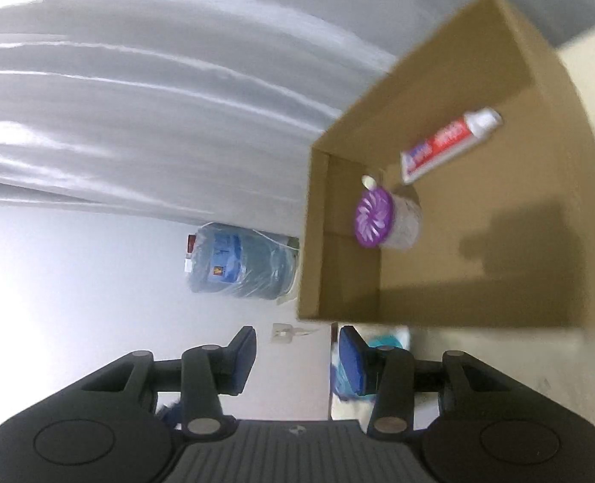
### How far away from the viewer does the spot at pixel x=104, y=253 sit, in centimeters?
115.1 cm

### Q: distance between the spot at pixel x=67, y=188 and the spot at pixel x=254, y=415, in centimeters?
123.5 cm

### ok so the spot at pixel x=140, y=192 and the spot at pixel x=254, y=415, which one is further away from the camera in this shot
the spot at pixel x=254, y=415

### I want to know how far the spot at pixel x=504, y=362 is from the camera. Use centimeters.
21.1 cm

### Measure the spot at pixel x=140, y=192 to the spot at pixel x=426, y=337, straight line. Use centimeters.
87.3 cm

